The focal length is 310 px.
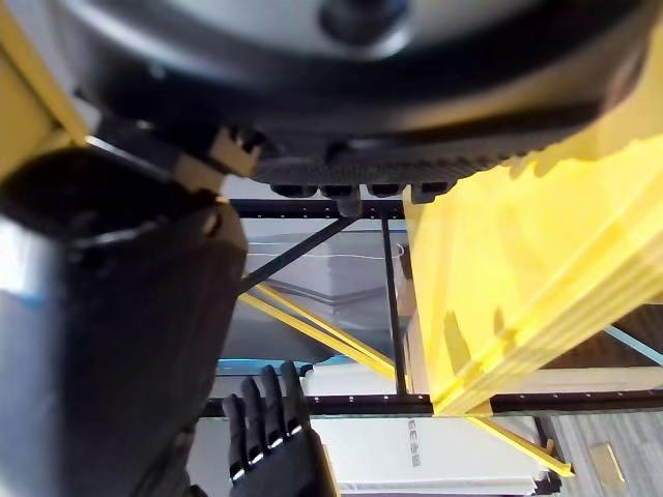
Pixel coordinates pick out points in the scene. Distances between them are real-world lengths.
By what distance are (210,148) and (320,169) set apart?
2.5cm

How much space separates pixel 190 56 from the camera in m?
0.041

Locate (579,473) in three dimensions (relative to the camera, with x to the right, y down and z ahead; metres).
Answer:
(0.928, 0.849, 1.205)

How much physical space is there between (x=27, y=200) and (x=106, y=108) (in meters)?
0.019

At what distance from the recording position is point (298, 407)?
302mm

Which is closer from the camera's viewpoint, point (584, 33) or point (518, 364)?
point (584, 33)

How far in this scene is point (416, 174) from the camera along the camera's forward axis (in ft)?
0.245

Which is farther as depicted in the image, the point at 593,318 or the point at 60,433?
the point at 593,318

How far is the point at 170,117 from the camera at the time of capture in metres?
0.048

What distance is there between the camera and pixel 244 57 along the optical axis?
42mm

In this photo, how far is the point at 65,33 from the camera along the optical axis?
0.039m

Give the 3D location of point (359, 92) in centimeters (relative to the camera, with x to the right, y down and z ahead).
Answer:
(0.3, -2.4, 4.6)

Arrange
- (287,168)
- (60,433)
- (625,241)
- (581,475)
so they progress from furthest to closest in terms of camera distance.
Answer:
1. (581,475)
2. (625,241)
3. (287,168)
4. (60,433)

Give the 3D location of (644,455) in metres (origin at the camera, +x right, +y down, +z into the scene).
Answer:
(0.913, 0.600, 0.914)

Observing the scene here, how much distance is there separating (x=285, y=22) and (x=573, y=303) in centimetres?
20.1

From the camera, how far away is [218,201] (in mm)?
56

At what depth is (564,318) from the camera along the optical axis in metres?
0.185

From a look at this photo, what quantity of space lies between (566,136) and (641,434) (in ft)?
4.450

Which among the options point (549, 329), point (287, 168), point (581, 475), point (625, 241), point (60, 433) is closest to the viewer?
point (60, 433)

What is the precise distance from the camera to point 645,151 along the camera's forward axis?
5.12 inches

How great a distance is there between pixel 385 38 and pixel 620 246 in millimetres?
163
